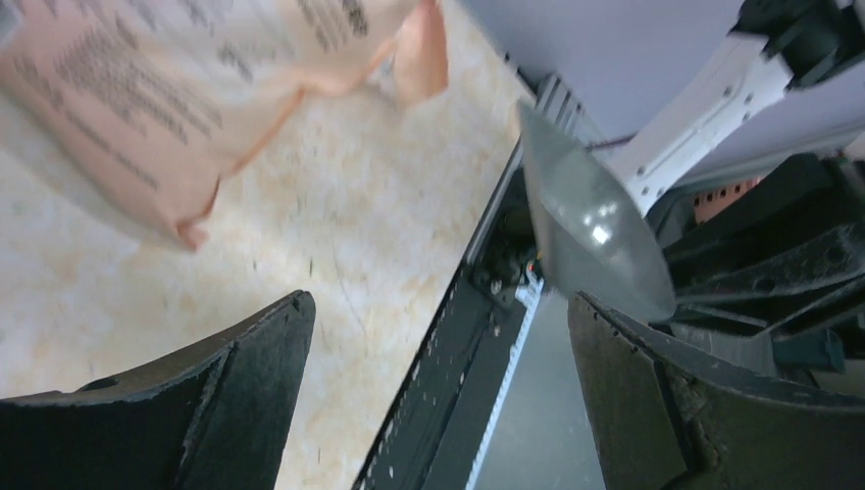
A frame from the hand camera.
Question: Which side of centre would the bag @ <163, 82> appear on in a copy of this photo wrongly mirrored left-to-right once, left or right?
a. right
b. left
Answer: a. right

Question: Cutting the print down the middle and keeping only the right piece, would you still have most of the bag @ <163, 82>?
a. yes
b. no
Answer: b. no

